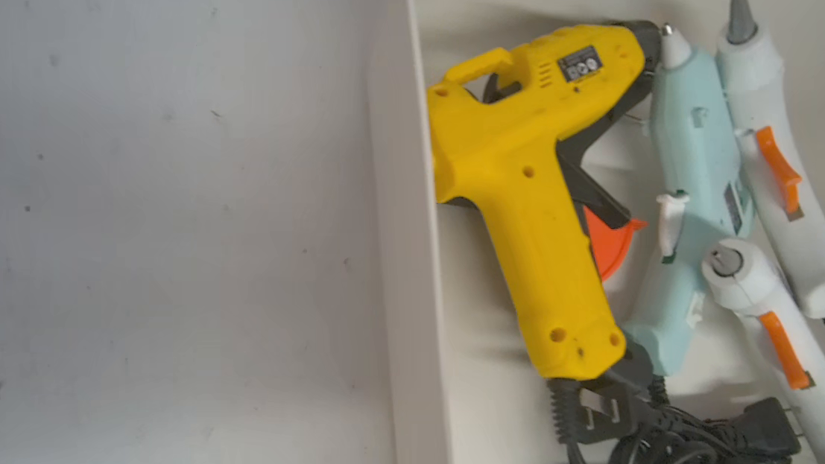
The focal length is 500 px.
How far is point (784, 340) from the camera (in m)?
0.227
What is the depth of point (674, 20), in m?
0.257
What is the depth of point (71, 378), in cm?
17.4
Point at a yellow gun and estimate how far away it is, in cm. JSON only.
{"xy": [510, 142], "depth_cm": 19.3}
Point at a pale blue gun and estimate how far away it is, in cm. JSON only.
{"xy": [709, 208], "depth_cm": 23.6}
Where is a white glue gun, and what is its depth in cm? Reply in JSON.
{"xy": [744, 279], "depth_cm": 21.6}
